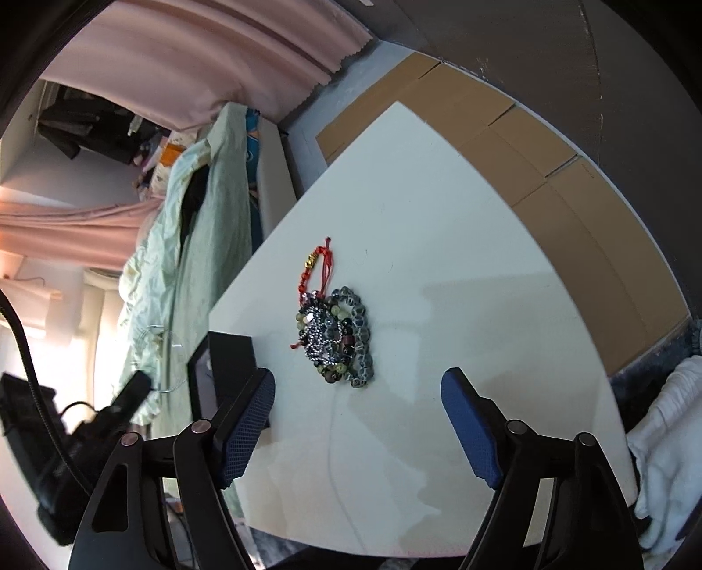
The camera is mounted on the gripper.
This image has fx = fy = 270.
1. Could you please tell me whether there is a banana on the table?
No, there isn't one.
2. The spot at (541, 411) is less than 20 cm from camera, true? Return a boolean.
True
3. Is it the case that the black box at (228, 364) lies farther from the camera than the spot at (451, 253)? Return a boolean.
True
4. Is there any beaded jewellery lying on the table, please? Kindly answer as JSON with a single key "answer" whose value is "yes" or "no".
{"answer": "yes"}
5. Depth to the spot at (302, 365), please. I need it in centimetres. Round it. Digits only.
24
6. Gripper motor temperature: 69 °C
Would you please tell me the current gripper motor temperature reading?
The gripper motor temperature is 69 °C.
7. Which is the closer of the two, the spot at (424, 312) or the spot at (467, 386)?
spot at (467, 386)
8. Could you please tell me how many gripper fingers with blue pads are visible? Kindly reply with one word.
Two
